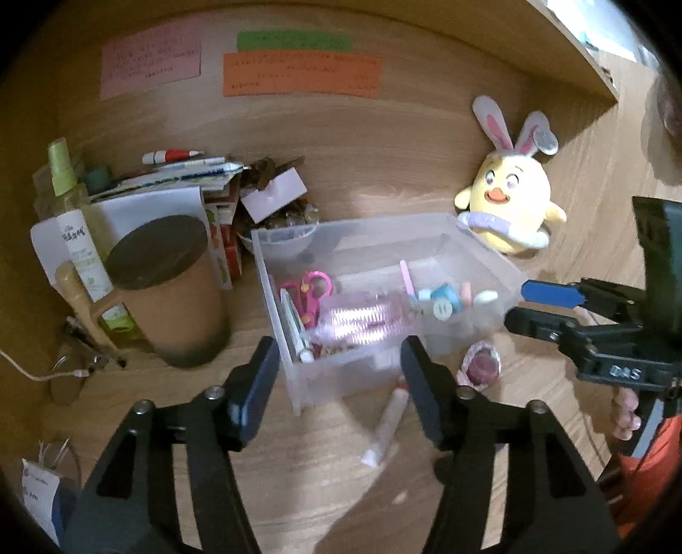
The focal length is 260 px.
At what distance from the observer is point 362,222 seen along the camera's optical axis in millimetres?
289

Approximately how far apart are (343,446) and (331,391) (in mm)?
47

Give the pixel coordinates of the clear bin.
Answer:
(482, 251)

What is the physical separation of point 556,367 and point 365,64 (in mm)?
463

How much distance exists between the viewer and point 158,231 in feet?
0.575

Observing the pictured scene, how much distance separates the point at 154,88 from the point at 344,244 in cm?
32.4

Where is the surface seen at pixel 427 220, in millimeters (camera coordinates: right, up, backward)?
(114, 72, -326)

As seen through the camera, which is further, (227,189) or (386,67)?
(386,67)

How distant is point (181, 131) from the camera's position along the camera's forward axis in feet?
0.820

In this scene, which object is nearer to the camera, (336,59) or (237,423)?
(237,423)

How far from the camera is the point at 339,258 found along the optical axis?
0.311m

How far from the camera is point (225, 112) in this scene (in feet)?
0.851

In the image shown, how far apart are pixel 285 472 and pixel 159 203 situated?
235 millimetres

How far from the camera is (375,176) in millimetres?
387

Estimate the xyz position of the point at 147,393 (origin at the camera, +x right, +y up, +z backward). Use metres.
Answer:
(-0.179, -0.110, -0.175)

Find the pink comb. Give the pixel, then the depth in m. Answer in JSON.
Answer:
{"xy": [362, 319], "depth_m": 0.166}

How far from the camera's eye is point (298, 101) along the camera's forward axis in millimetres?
282

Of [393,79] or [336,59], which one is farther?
[393,79]

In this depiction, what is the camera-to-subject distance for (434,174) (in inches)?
16.33
